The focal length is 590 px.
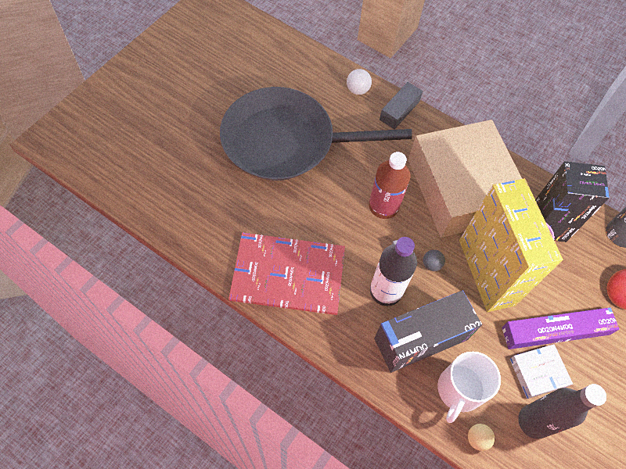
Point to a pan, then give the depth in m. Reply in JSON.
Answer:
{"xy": [285, 133], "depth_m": 1.308}

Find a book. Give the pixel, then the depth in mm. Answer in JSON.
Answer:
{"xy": [288, 273], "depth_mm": 1150}

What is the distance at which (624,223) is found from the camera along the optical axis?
116.6 centimetres

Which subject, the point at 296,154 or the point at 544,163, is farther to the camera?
the point at 544,163

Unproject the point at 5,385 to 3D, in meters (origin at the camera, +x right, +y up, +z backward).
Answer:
(-1.015, -0.499, -1.955)

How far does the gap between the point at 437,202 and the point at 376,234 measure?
0.136 m

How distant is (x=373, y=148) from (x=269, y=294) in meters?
0.412

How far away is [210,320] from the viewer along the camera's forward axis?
2085 mm

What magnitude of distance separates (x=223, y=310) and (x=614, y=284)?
1.334 m

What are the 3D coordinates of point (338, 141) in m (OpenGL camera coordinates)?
(0.054, 0.198, -1.266)

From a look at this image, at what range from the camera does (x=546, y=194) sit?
45.56 inches

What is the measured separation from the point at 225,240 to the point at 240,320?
951mm

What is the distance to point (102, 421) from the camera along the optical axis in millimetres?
1918

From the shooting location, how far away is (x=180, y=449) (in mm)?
1891

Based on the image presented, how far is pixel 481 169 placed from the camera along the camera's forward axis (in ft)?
3.891

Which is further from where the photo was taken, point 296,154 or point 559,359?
point 296,154

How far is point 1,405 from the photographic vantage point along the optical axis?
192.7 centimetres

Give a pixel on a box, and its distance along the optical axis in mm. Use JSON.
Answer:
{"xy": [559, 328], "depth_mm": 1097}

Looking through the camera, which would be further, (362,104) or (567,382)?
(362,104)

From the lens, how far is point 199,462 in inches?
73.84

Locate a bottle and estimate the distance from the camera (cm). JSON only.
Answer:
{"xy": [559, 410], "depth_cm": 91.2}
